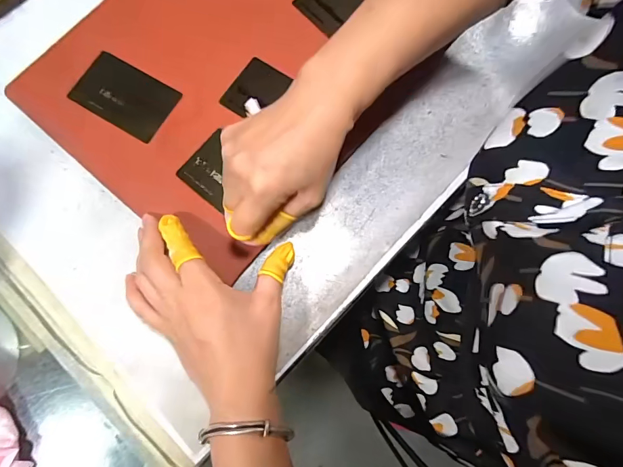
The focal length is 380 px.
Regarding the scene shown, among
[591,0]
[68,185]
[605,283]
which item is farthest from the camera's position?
[68,185]

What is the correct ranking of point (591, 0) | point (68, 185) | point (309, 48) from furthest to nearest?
point (309, 48)
point (68, 185)
point (591, 0)

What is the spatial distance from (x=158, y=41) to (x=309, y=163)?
8.15 inches

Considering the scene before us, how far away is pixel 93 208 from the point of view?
0.298 meters

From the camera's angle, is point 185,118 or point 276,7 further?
point 276,7

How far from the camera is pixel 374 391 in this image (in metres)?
0.418

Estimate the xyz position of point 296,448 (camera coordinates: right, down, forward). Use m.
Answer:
(-0.043, 0.570, 1.019)

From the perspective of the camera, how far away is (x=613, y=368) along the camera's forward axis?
0.140 m

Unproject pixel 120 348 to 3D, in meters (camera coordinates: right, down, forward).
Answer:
(-0.142, 0.086, 0.273)

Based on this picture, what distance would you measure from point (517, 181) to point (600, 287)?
0.232 ft

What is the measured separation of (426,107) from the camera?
1.106 ft

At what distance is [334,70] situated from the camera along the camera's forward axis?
0.249 metres

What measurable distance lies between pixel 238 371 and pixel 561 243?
0.182m

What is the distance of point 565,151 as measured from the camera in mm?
194

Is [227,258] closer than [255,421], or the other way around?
[255,421]

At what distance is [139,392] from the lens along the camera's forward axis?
268 mm

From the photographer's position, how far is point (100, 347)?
0.272m

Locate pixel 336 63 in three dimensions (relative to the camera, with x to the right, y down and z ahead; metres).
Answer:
(0.015, -0.110, 0.251)

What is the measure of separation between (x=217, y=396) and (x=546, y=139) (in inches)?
9.14

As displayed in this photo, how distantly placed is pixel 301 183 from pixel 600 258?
0.501 ft

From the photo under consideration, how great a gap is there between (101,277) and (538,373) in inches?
11.09

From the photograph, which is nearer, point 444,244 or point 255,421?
point 255,421

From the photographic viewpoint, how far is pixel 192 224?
0.958 feet
